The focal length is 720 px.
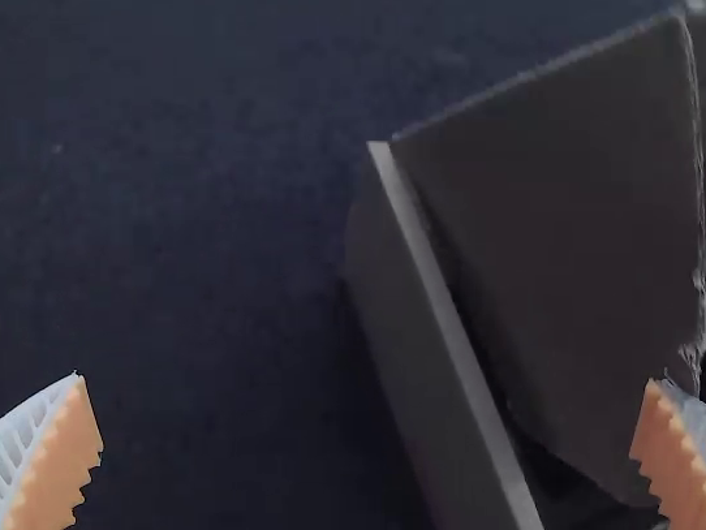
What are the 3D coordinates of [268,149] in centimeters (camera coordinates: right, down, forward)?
(-3.5, -4.9, 29.9)

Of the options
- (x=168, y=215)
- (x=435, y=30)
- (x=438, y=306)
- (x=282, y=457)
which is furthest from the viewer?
(x=435, y=30)

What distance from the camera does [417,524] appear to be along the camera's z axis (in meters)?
0.237

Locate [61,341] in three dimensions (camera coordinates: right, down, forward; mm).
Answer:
(-111, 29, 253)

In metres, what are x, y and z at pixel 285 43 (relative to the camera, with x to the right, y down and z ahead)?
(-0.032, -0.105, 0.327)

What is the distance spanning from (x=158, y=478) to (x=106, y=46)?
207 millimetres

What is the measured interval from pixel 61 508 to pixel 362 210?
0.446 feet

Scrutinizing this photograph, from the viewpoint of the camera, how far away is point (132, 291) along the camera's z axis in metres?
0.265

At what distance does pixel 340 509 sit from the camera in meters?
0.237

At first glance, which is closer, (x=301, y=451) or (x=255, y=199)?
(x=301, y=451)

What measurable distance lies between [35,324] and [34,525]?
174 mm

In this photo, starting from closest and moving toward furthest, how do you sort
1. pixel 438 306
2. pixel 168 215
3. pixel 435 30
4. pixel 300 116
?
pixel 438 306 → pixel 168 215 → pixel 300 116 → pixel 435 30

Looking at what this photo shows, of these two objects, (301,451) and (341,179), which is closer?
(301,451)

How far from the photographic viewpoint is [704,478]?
9.6 cm

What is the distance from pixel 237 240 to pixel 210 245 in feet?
0.036

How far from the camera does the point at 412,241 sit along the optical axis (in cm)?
18.3

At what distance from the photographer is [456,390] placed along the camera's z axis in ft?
0.559

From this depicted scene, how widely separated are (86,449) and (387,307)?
11.4 cm

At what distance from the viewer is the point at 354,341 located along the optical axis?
265 mm

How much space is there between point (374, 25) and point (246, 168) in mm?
105

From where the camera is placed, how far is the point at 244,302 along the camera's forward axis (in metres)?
0.267

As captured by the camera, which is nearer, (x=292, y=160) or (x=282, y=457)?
(x=282, y=457)

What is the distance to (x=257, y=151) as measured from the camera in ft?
0.976
